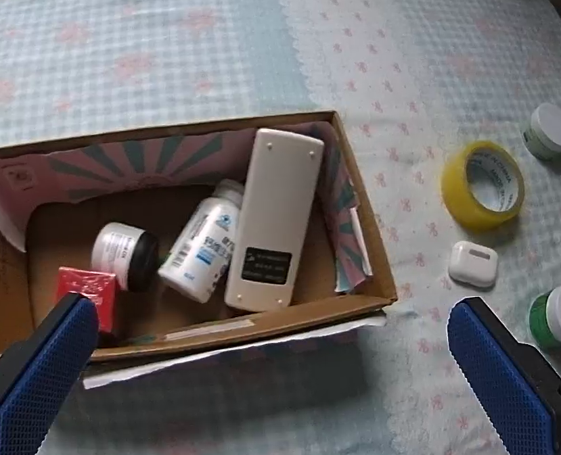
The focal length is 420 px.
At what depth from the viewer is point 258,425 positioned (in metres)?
0.350

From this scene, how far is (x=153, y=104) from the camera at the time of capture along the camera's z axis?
440 mm

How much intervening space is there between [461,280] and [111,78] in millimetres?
465

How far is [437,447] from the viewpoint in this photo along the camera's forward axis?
1.183 ft

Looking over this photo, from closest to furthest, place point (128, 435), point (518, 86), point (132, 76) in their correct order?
point (128, 435)
point (132, 76)
point (518, 86)

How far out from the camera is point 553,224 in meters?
0.472

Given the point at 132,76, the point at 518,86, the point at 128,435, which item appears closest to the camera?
the point at 128,435

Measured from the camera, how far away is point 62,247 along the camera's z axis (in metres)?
0.372

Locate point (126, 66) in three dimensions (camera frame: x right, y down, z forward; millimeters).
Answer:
(-186, -191, 451)

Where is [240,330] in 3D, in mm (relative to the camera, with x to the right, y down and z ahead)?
(-29, 76, 299)

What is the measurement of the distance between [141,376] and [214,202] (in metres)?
0.175

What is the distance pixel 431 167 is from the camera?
469 millimetres

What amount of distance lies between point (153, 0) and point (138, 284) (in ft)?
1.285

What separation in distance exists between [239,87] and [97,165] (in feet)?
0.650

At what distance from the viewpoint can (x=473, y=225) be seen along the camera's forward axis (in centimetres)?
44.2

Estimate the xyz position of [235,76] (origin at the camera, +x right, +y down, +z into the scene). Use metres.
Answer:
(-0.053, -0.178, 0.468)

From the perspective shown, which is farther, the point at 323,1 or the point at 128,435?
the point at 323,1

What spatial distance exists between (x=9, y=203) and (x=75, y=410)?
0.664ft

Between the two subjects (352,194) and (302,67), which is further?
(302,67)

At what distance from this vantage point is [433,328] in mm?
405

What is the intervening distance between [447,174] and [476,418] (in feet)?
0.909

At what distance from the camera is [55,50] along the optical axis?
0.446 metres

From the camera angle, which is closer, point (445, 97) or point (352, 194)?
point (352, 194)
